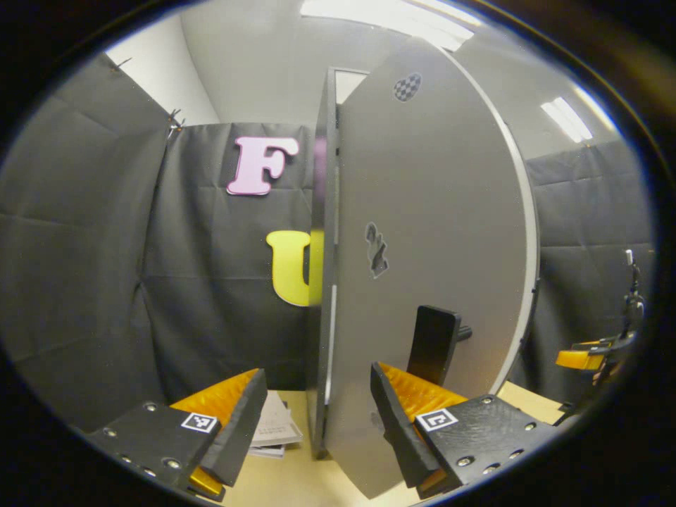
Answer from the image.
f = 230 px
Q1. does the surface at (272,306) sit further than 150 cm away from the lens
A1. no

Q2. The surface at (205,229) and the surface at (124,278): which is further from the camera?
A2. the surface at (205,229)

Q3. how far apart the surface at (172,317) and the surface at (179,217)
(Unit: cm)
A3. 48.0 cm

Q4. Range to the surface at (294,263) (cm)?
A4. 89.5 cm

